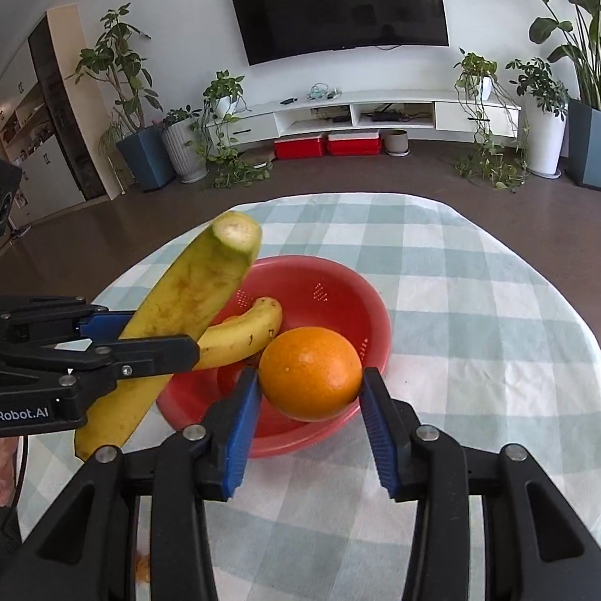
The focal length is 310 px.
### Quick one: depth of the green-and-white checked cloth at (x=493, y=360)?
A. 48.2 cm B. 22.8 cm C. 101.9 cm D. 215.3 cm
B

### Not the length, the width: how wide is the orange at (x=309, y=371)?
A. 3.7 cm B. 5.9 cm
A

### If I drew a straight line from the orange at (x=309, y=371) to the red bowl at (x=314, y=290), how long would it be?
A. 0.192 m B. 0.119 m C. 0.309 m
A

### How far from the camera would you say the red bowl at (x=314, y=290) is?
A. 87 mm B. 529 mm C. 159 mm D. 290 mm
D

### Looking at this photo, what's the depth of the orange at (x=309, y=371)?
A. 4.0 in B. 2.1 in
A

